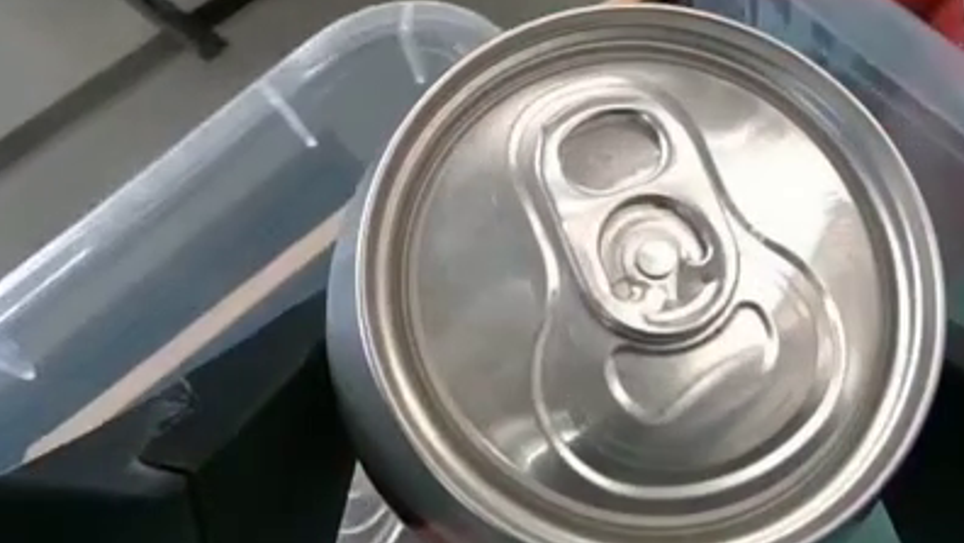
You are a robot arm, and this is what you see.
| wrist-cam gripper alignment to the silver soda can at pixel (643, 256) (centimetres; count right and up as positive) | 0.1, 2.0 |
